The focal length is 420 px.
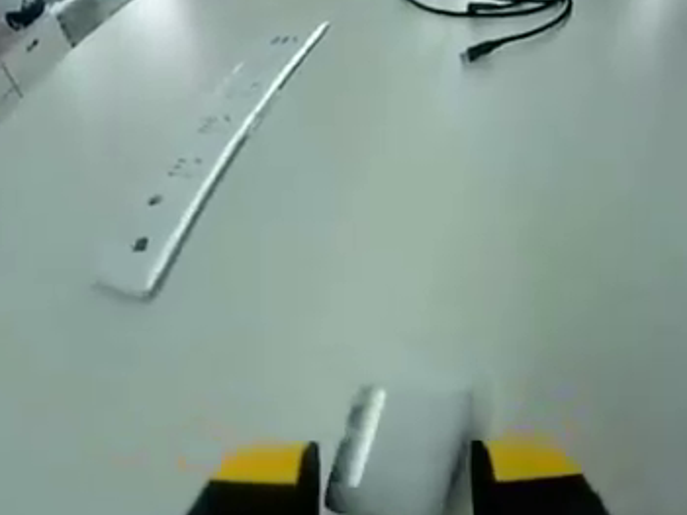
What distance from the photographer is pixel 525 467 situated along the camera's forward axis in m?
0.085

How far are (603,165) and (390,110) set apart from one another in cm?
13.7

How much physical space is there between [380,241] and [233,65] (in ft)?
0.830

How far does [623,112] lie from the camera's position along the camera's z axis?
216 millimetres

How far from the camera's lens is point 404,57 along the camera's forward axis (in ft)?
0.951

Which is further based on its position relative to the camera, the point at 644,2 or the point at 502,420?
the point at 644,2

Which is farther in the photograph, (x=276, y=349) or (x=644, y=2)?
(x=644, y=2)

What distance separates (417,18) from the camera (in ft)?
1.082

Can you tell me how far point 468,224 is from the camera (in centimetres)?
19.1

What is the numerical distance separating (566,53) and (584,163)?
133mm

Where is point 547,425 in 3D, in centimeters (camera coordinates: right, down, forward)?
(7.5, 6.4, 13.2)

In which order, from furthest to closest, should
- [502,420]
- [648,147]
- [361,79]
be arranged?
[361,79], [648,147], [502,420]

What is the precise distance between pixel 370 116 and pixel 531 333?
0.168 meters

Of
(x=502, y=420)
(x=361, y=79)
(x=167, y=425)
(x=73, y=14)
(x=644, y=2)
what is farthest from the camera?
(x=73, y=14)

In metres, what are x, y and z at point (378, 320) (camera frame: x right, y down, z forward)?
(0.015, 0.027, 0.174)

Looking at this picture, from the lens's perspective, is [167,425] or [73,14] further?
[73,14]

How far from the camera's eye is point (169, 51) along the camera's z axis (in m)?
0.415

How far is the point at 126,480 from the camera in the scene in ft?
0.498

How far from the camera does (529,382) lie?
144 mm

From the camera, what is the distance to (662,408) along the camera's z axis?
121mm

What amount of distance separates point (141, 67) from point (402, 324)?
0.440 m

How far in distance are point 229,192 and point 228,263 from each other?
52 millimetres

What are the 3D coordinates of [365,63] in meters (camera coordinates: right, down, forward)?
(0.014, -0.150, 0.295)
